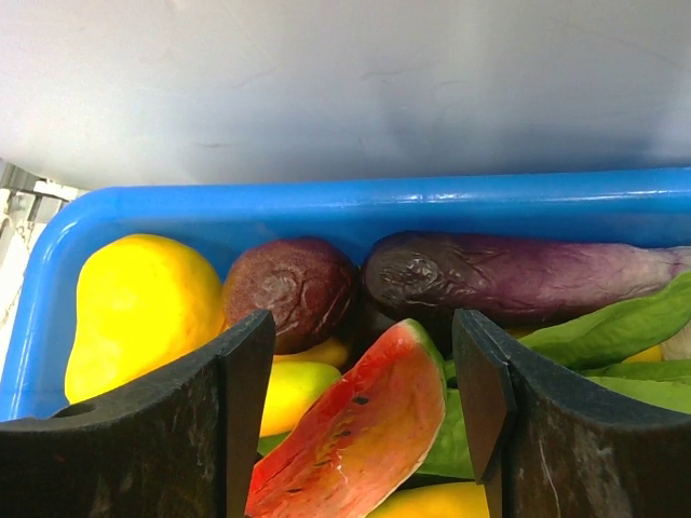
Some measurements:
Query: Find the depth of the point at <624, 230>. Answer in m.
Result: 0.187 meters.
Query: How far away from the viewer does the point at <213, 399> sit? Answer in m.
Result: 0.095 meters.
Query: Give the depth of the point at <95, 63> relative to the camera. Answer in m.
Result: 0.218 meters.
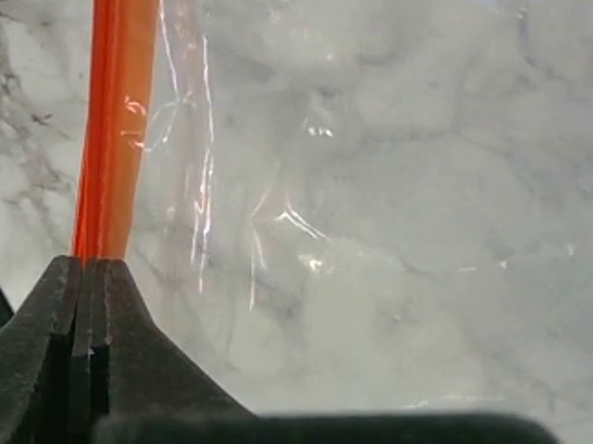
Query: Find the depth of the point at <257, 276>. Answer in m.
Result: 0.317 meters.
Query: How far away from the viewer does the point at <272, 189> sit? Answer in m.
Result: 0.319 meters.
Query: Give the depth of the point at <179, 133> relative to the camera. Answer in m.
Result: 0.344 meters.
